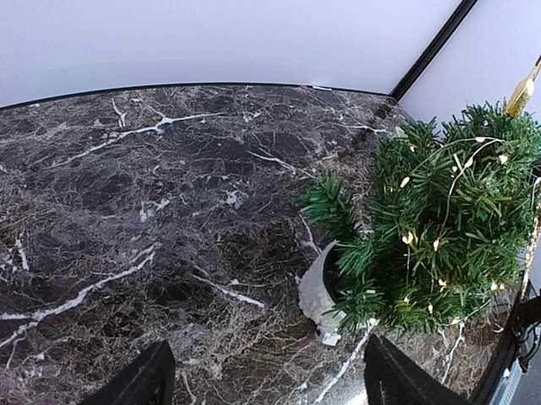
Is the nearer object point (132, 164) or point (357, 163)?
point (132, 164)

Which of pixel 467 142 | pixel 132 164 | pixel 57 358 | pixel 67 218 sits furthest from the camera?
pixel 132 164

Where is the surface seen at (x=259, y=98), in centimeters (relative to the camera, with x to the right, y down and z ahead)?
(-0.8, -20.1, 52.7)

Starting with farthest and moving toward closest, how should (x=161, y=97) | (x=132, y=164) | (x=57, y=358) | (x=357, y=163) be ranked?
(x=357, y=163)
(x=161, y=97)
(x=132, y=164)
(x=57, y=358)

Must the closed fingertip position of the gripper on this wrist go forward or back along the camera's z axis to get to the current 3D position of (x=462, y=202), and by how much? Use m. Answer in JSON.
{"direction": "forward", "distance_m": 0.042}

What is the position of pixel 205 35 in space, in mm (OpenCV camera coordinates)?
(-99, -290, 434)

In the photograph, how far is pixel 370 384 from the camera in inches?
3.27

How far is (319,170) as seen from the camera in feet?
1.548

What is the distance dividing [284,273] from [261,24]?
0.433m

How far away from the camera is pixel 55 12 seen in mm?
264

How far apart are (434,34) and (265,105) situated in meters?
0.654

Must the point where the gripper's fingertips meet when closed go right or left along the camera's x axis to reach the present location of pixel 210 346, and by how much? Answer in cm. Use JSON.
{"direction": "left", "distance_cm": 5.5}

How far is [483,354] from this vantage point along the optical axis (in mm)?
380

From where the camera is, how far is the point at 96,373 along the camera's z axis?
20.3cm

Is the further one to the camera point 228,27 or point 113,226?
point 228,27

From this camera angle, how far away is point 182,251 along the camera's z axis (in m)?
0.307

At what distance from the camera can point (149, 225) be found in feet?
1.011

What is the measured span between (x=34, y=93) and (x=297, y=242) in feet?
1.544

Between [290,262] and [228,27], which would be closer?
[290,262]

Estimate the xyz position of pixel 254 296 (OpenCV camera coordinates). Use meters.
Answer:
(-0.010, 0.102, 0.309)

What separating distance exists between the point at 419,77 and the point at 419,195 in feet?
2.951

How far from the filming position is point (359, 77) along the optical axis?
2.411 feet

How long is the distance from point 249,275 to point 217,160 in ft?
0.554

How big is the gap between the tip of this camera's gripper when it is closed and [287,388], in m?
0.219

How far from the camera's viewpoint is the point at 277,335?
0.959 feet

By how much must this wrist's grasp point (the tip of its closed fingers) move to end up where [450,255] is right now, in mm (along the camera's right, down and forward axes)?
(109, -23, 55)

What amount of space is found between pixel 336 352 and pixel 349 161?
1.124 feet
